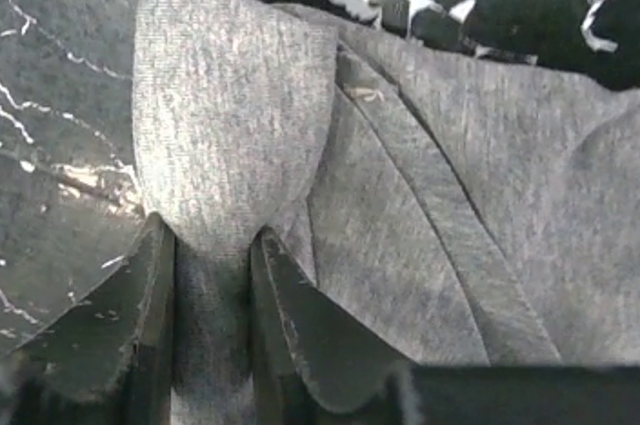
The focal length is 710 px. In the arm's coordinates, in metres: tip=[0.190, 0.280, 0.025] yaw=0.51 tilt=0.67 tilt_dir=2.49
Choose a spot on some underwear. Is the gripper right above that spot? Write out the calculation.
Underwear: pixel (457, 197)
Spot straight below the gripper: (240, 213)
Error right in the image ≈ 0.047 m
Error up in the image ≈ 0.014 m
Image right, in the arm's axes = (cos(yaw), sin(yaw)) = (cos(0.51), sin(0.51)) = (0.873, 0.488)
Image up, in the arm's axes = (-sin(yaw), cos(yaw)) = (-0.488, 0.873)
Move = error right × image right + error up × image up = 0.047 × (0.873, 0.488) + 0.014 × (-0.488, 0.873) = (0.034, 0.035) m
Goal = tip + move = (0.190, 0.280) + (0.034, 0.035) = (0.224, 0.315) m
Length of the move = √(0.034² + 0.035²) = 0.049 m
Lined up (within 0.02 m)? 0.049 ≥ 0.02, so no
